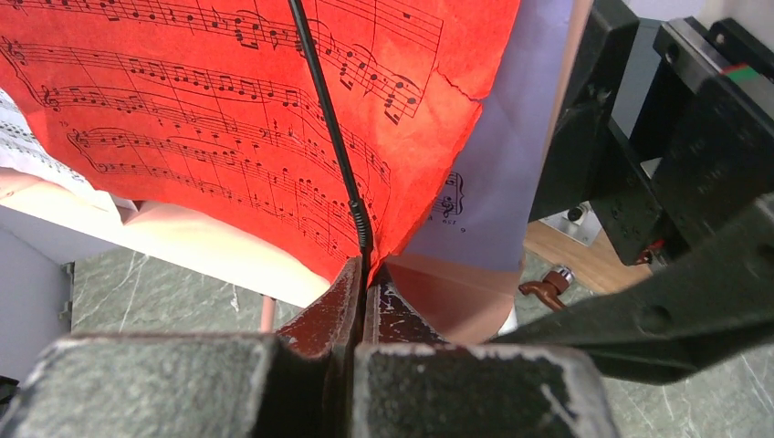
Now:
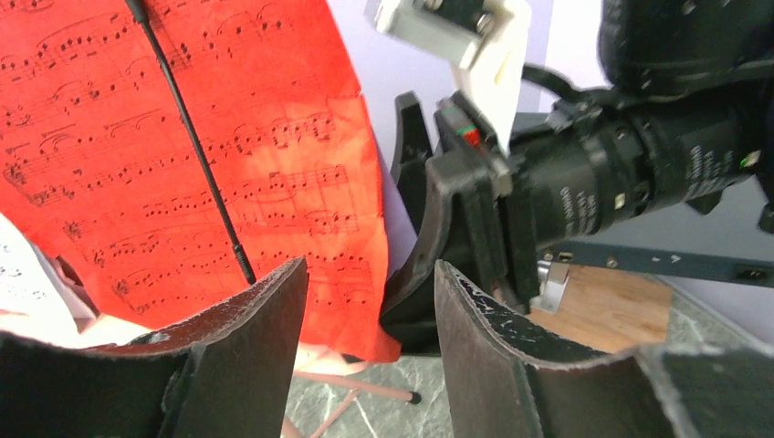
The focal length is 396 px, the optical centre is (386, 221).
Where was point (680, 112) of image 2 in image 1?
moved
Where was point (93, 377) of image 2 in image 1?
on the gripper
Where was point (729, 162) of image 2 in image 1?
moved
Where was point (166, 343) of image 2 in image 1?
on the gripper
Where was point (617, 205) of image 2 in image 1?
moved
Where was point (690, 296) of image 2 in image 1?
hidden
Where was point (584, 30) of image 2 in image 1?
out of view
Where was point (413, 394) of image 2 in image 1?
hidden
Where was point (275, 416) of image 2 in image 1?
on the gripper
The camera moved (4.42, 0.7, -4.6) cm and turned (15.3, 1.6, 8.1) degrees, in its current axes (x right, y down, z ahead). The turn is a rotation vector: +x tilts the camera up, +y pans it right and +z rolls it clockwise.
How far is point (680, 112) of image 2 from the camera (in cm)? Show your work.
Match in image 1: it moved, so can't triangulate
Depth: about 16.1 cm
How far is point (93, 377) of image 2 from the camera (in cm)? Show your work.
Match in image 1: it moves with the camera, so can't triangulate
Depth: about 4.3 cm
